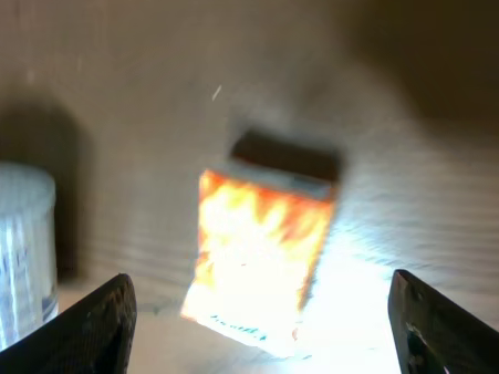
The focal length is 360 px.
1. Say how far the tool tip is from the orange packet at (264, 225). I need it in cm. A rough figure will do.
~4 cm.
